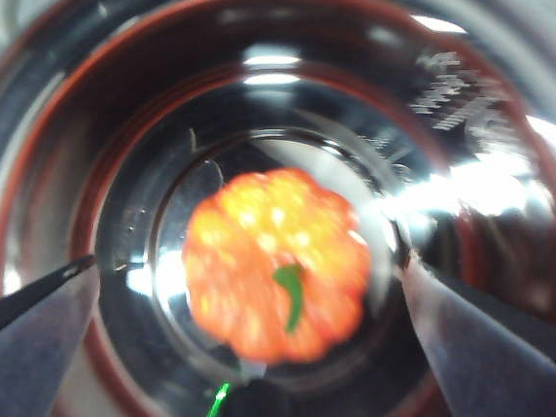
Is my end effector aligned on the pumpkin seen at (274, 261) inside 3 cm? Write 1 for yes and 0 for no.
1
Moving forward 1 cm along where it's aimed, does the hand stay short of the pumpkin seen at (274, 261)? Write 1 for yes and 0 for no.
1
